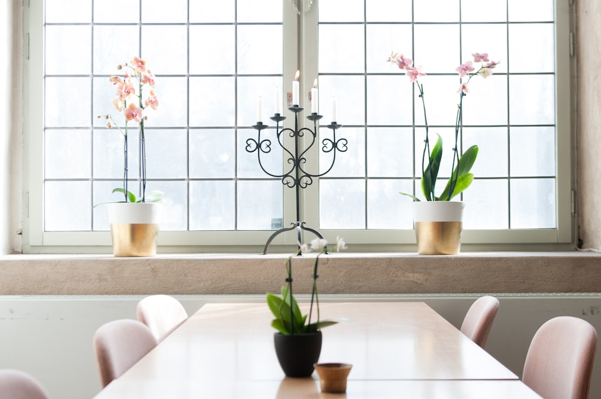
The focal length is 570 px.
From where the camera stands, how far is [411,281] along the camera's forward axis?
9.20ft

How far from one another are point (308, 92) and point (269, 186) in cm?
57

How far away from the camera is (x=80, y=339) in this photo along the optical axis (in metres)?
2.76

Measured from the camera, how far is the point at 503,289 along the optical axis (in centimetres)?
279

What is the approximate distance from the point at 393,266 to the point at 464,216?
65cm

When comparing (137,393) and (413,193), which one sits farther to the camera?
(413,193)

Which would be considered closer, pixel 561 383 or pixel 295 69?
pixel 561 383

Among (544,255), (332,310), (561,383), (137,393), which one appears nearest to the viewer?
(137,393)

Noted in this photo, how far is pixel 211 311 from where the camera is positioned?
2457 mm

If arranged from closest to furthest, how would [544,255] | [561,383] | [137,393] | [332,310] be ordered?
[137,393], [561,383], [332,310], [544,255]

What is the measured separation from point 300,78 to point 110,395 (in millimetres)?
2311

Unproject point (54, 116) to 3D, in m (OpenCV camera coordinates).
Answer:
(-1.40, -0.47, 3.26)

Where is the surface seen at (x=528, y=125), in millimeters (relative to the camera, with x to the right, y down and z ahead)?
(1284, -414, 3229)

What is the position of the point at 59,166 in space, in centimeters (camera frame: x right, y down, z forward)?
(-137, -19, 325)

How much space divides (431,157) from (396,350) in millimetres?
1450

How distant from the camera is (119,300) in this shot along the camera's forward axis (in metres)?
2.76

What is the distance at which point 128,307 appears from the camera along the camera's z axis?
2.75m

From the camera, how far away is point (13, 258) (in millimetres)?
2906

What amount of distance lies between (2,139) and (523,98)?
2.89 metres

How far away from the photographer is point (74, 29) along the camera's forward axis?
3.28 metres

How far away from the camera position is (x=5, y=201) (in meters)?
3.13

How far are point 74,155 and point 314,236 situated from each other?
1.43 meters

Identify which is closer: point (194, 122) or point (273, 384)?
point (273, 384)
